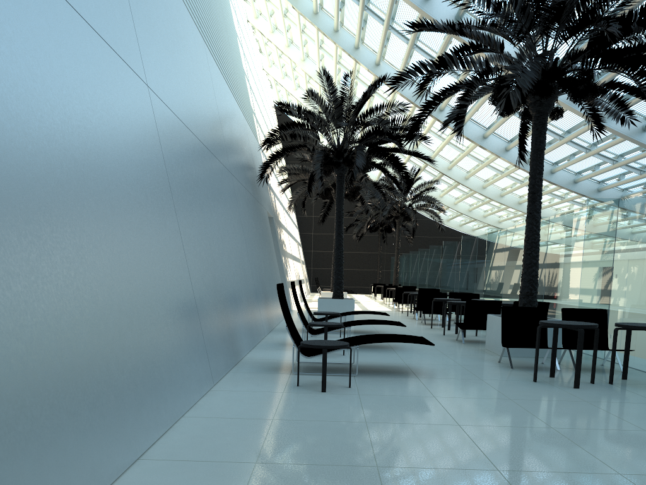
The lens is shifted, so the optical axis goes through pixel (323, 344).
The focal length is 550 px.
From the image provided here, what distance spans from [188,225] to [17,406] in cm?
427

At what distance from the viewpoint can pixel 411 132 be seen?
406 inches

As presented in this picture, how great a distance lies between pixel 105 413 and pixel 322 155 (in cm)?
1180

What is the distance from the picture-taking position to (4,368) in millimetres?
2460

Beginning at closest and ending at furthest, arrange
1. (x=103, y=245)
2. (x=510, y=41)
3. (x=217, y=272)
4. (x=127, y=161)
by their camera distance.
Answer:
(x=103, y=245) < (x=127, y=161) < (x=217, y=272) < (x=510, y=41)

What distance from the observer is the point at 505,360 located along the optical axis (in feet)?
29.1

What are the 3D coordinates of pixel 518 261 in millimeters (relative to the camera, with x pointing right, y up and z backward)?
(4834, 2051, -13575)

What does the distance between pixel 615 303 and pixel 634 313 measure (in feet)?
2.01

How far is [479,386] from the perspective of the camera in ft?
21.8

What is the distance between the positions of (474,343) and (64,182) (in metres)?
9.07

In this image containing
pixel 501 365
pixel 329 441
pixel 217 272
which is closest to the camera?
pixel 329 441

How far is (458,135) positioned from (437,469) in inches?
249

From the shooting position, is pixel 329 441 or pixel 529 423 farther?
pixel 529 423

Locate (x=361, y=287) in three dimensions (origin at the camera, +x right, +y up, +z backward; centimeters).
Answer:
(281, 420, -3990)

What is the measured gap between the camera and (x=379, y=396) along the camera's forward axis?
593cm

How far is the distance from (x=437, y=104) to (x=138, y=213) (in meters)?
7.11

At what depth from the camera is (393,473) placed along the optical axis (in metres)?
3.60

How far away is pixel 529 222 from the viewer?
31.2 feet

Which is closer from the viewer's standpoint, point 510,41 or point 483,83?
point 483,83

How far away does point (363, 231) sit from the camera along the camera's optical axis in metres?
37.8

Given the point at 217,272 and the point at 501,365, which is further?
the point at 501,365

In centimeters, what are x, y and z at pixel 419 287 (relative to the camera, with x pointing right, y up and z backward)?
(456, 274, -2606)

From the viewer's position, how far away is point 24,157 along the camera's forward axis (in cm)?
299
